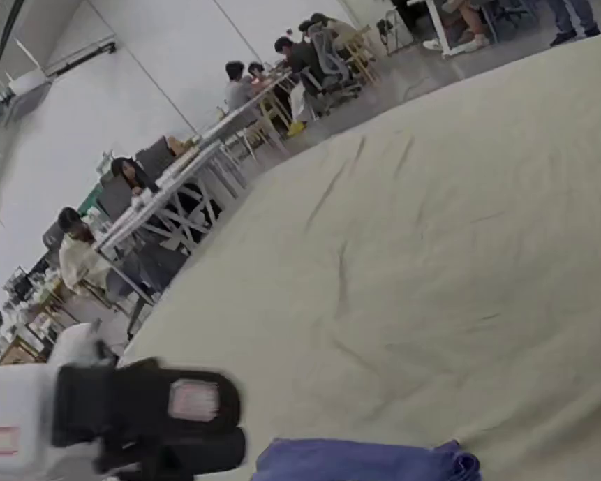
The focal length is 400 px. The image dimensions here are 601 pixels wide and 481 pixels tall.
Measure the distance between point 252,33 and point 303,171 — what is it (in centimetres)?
697.6

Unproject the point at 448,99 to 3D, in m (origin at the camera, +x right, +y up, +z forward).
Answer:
(0.438, 0.450, 1.133)

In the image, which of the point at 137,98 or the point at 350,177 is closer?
the point at 350,177

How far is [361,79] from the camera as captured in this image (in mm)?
5215

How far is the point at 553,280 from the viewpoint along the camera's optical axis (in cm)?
40.0

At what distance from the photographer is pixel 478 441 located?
313 millimetres

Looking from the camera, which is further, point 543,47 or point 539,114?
point 543,47

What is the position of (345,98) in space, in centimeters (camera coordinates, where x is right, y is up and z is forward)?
(53.5, 187.6, 502.1)

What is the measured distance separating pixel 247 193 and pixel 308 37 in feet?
12.60

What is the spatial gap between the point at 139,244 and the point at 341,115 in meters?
2.77

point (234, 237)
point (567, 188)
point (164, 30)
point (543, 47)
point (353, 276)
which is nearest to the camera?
point (567, 188)

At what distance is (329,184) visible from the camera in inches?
44.06

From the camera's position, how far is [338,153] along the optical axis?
1.32 metres

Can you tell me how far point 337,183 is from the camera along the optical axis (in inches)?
42.65

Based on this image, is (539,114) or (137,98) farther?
(137,98)

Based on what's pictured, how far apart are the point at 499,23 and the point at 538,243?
433.9 cm

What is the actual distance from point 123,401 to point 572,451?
340mm

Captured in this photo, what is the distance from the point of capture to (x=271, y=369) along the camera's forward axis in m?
0.62

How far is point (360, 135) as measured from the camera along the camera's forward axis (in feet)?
4.41

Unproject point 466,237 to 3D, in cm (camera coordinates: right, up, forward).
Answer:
(24.9, 1.0, 56.6)

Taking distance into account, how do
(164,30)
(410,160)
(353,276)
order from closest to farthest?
(353,276), (410,160), (164,30)

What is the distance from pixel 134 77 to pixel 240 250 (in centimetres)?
924.0

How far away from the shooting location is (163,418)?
18.3 cm
